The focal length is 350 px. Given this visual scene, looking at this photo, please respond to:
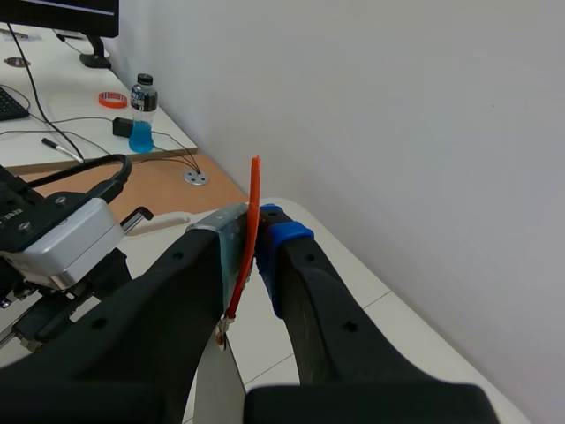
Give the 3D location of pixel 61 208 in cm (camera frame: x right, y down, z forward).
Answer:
(-11.5, -0.1, 17.4)

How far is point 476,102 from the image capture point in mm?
538

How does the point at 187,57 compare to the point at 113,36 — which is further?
the point at 113,36

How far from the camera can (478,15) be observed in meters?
0.51

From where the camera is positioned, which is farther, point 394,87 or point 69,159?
point 69,159

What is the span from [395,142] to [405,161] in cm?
4.1

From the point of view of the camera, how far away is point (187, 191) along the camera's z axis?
3.142 ft

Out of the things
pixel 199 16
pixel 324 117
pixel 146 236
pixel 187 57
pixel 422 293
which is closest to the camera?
pixel 146 236

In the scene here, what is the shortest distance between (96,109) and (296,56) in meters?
0.74

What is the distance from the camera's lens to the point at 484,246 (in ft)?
1.90

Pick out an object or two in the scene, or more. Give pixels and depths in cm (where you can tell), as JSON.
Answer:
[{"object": "bottle", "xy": [142, 116], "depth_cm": 95.8}, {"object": "tape roll", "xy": [110, 99], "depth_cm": 119.2}, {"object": "orange handle", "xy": [253, 239]}]

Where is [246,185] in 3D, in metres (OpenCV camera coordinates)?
(-0.120, -0.070, 1.020)

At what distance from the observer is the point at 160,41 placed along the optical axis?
118.5 cm

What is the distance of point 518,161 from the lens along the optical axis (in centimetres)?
51.5

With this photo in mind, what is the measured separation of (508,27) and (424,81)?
0.14m

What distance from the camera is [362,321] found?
0.07 meters

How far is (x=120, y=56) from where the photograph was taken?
1.45m

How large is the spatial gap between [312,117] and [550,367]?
63.2 cm
